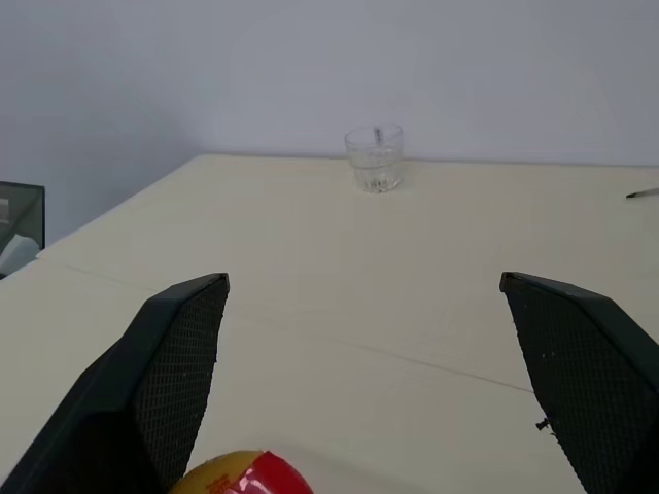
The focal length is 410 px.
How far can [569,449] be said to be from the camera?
0.07 m

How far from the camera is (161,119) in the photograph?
85.6cm

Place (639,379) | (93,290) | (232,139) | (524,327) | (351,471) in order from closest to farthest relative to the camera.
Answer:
(639,379)
(524,327)
(351,471)
(93,290)
(232,139)

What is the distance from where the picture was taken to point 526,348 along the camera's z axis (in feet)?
0.30

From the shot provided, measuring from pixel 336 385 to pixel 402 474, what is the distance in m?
0.09

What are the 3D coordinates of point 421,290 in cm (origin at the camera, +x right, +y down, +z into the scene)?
(9.5, 4.3, 39.6)

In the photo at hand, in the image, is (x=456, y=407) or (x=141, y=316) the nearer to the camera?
(x=141, y=316)

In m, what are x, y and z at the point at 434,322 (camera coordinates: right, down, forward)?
(0.097, 0.067, 0.358)

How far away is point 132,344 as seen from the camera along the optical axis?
6.6 cm

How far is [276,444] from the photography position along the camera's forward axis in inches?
11.48

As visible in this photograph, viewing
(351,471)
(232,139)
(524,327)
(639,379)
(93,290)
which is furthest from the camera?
(232,139)

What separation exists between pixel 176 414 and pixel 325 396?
26.4 cm

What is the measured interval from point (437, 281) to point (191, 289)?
0.35 m

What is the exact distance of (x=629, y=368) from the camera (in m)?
0.06

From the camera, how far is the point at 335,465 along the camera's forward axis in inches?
10.66

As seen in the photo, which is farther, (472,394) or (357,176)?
(357,176)

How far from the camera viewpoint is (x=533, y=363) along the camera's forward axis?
0.09m

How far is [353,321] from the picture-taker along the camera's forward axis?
37.8 centimetres

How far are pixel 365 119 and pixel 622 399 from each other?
0.63 meters

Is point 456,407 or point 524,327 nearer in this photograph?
point 524,327

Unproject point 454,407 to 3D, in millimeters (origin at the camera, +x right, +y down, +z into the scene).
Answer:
(93, 115, 289)

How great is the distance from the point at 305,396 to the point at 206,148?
664 mm

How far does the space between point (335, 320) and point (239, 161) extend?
1.677 ft
